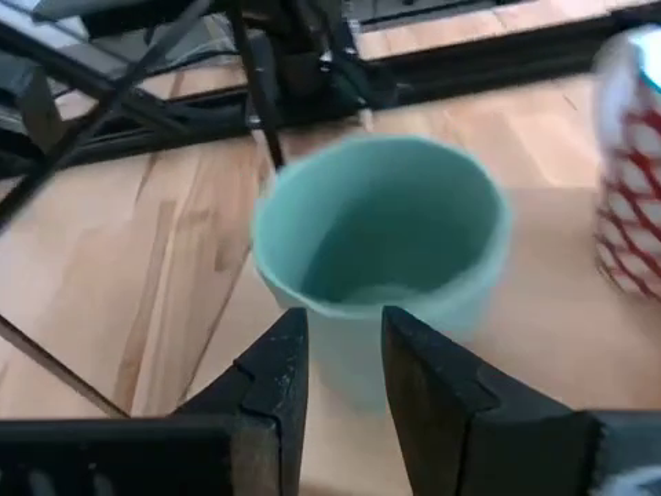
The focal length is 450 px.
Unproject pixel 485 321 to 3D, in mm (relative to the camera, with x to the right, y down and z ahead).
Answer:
(79, 38, 232)

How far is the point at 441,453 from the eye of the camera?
0.071 meters

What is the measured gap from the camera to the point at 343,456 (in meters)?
0.198

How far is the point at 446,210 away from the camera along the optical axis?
0.606ft

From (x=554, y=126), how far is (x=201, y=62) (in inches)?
17.32

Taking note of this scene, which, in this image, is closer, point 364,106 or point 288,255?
point 288,255

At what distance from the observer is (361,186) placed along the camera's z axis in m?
0.194

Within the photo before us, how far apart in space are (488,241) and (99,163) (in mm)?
441

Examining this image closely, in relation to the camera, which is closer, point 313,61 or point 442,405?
point 442,405

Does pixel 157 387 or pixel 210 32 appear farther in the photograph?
pixel 210 32

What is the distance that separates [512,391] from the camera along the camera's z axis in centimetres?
6.6

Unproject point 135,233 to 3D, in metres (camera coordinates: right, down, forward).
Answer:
(-0.171, -0.013, 0.382)

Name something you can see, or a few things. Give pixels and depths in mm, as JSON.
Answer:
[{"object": "teal-green mug", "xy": [387, 262], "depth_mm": 218}]

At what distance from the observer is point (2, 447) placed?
0.034 metres

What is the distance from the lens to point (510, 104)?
432 millimetres

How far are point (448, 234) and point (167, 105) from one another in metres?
0.359

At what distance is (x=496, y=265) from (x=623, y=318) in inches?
5.01

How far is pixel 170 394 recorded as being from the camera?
0.908 feet
